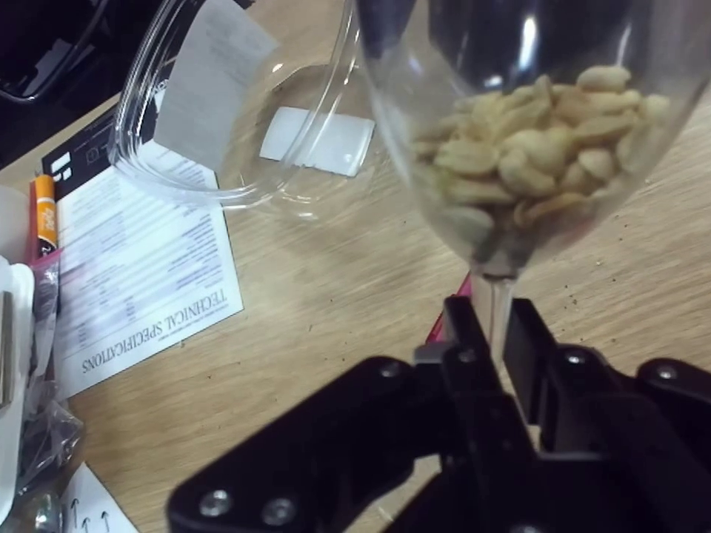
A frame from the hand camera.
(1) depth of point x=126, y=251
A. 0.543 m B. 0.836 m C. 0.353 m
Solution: A.
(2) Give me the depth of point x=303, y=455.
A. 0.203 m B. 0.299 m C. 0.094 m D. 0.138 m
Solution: C.
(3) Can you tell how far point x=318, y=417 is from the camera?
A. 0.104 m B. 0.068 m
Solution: A.
